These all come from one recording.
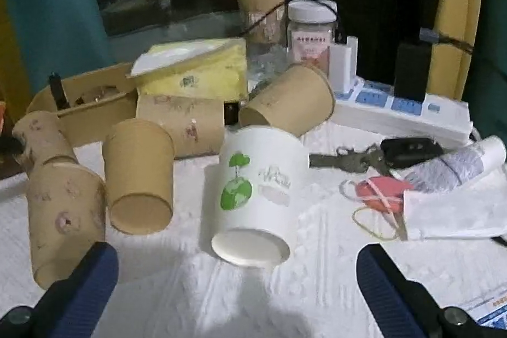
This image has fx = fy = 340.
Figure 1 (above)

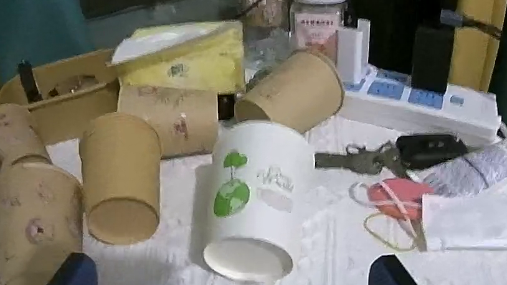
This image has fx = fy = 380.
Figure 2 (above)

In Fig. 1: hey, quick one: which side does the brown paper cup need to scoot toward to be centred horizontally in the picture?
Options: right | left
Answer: right
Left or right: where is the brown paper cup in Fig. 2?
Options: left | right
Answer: left
